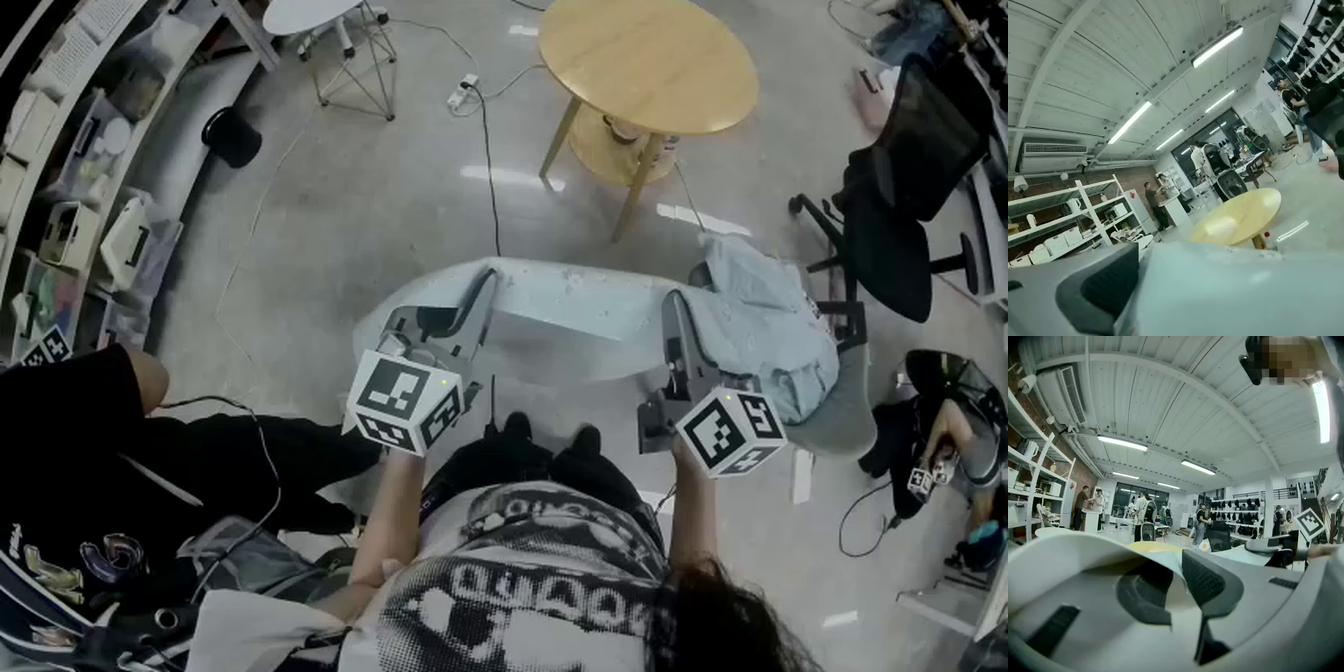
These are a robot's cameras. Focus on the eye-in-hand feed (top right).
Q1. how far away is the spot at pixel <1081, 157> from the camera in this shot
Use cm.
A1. 239.1 cm

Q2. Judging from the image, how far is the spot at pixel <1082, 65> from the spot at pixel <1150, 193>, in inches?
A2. 134.1 in

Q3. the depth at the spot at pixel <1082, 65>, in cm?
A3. 121.2 cm

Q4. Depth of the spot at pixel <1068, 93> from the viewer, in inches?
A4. 55.0 in

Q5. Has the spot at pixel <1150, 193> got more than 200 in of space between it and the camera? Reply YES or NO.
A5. NO

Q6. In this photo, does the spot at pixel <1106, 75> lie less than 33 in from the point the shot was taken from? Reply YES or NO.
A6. NO

